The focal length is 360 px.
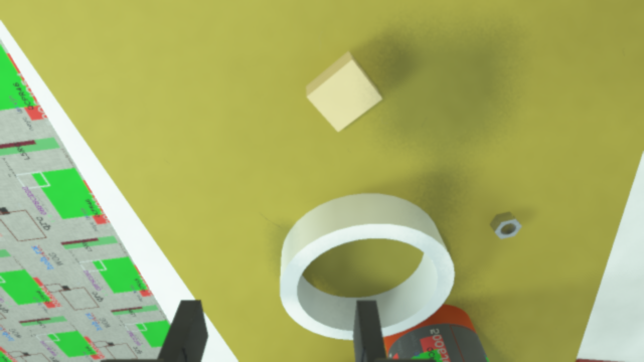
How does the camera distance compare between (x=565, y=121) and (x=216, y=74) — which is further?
(x=565, y=121)

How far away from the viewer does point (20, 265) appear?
1.185m

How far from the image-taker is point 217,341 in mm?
255

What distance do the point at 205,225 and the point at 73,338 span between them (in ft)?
5.394

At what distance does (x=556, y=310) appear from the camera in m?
0.255

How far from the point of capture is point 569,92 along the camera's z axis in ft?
0.529

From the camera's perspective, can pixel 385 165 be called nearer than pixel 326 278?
Yes

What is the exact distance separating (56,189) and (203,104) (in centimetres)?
112.2

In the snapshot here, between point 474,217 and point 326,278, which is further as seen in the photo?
point 326,278

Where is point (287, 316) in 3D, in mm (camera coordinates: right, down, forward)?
(-23, 91, 242)

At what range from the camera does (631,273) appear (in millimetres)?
237

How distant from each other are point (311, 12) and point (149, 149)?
0.095 m

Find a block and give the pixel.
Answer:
(342, 92)

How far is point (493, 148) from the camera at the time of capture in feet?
0.577

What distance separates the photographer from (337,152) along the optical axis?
17.2cm

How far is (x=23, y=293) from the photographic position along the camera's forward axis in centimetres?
125.9

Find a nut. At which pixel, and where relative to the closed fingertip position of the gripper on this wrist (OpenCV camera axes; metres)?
(507, 227), offset (0.119, -0.018, 0.087)

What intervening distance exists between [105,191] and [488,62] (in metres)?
0.188

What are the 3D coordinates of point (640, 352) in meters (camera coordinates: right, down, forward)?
(0.262, 0.141, 0.296)
